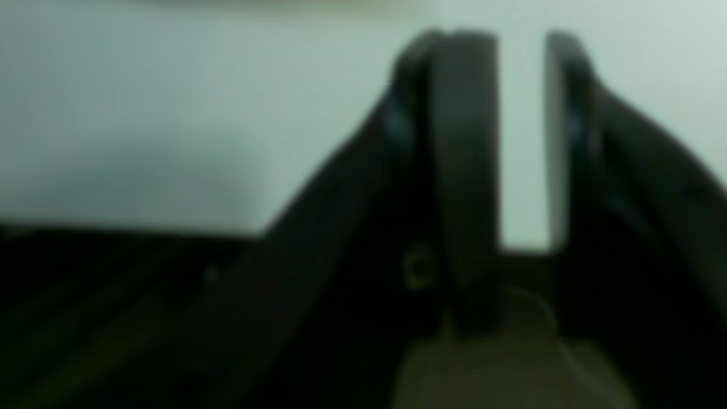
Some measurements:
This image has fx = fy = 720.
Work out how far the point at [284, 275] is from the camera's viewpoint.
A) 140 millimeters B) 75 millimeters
B) 75 millimeters
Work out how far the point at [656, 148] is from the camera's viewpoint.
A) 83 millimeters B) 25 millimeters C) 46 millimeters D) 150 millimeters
A) 83 millimeters
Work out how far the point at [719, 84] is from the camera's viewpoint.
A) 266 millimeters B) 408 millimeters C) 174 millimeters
C) 174 millimeters
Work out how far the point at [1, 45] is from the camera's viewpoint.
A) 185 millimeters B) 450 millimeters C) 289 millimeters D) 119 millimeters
A) 185 millimeters
